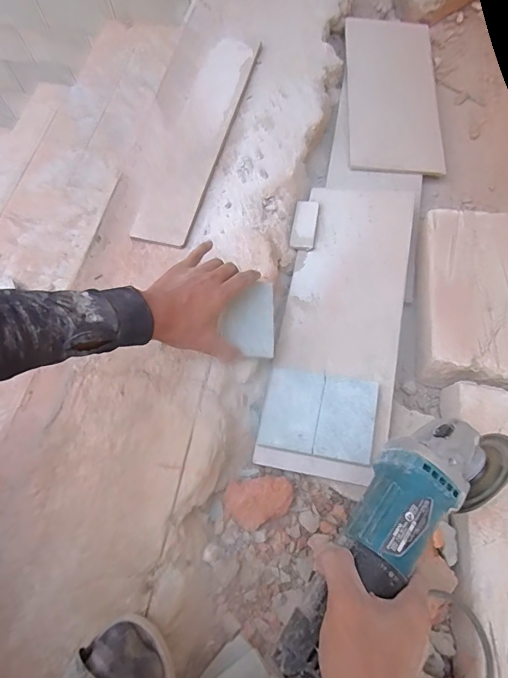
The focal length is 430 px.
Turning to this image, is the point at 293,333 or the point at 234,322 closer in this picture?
the point at 234,322

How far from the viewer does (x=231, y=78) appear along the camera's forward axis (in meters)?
0.714

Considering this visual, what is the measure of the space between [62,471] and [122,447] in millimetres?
72

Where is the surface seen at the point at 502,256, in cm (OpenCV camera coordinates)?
(33.3, -11.0, 57.1)

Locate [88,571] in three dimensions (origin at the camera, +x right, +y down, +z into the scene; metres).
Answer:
(-0.175, 0.245, 0.449)

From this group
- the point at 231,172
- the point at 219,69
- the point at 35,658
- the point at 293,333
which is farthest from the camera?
the point at 219,69

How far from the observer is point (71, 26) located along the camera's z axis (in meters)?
1.126

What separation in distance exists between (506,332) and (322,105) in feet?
1.485

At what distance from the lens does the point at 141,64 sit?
0.994m

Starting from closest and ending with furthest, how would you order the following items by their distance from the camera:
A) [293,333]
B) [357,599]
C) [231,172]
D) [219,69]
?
[357,599], [293,333], [231,172], [219,69]

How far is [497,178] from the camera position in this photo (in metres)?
0.716

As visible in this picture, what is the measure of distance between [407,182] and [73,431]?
1.950ft

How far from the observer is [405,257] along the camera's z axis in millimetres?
599

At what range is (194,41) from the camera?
75.7 cm

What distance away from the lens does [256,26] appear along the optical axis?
76.8 cm

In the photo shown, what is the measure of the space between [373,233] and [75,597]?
1.909 feet

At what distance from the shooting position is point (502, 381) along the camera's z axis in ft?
1.699

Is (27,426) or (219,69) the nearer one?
(27,426)

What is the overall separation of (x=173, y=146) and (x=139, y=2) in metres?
0.678

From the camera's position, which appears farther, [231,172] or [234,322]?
[231,172]

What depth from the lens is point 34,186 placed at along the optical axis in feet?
2.922

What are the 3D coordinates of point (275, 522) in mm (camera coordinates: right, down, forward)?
(26, 221, 512)

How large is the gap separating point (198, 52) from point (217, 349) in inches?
22.74
